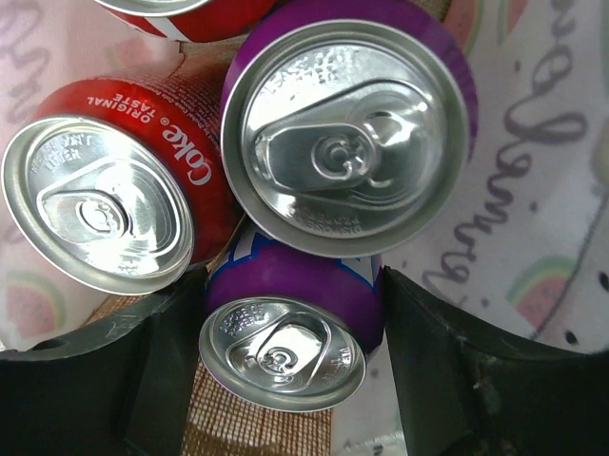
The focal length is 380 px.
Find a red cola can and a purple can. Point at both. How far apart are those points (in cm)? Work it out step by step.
Red cola can: at (115, 185), depth ≈ 9.5 cm
Purple can: at (295, 323), depth ≈ 11.0 cm
Difference across the image ≈ 6.0 cm
Depth difference = 11.0 - 9.5 = 1.5 cm
Total distance = √(difference across the image² + depth difference²) = √(6.0² + 1.5²) = 6.2 cm
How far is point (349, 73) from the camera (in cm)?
7.5
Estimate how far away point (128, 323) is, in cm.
8.9
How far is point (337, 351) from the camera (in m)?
0.114
